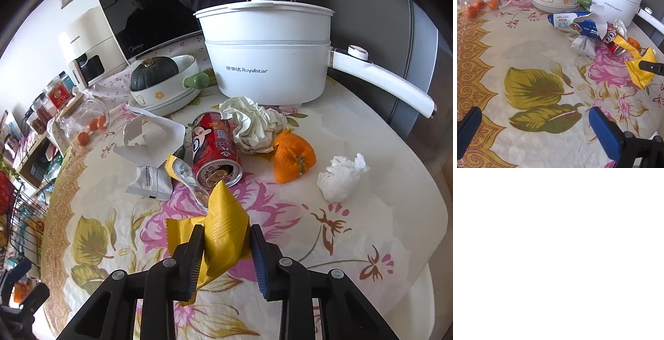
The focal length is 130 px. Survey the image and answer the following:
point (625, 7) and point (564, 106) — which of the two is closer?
point (564, 106)

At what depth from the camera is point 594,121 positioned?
108 millimetres

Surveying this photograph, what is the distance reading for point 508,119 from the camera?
0.176 m

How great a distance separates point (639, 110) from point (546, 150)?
0.672 feet

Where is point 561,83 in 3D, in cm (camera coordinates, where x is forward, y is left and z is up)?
(23.1, -0.2, 0.1)

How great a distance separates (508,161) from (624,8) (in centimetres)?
48.2

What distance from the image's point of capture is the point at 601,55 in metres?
0.292

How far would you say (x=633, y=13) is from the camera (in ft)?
1.131

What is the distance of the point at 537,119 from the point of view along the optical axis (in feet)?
0.613

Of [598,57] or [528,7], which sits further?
[528,7]

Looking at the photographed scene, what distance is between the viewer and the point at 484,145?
0.144 meters

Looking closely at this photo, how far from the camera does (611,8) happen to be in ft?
1.087

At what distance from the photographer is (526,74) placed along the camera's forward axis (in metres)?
0.225

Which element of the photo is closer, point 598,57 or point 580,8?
point 598,57

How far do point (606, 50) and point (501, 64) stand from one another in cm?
25.8

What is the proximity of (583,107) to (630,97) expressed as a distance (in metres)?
0.117

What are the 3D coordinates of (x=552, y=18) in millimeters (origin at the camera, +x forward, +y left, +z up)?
(277, 15, 156)

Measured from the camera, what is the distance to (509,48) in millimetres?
247

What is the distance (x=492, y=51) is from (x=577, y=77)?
0.600 ft

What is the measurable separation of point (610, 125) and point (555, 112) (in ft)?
0.397

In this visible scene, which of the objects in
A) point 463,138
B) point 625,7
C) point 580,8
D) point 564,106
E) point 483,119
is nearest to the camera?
point 463,138

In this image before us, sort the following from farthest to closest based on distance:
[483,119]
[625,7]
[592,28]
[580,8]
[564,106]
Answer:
[580,8] → [625,7] → [592,28] → [564,106] → [483,119]

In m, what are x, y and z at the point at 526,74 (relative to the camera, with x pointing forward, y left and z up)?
(0.224, 0.061, 0.017)
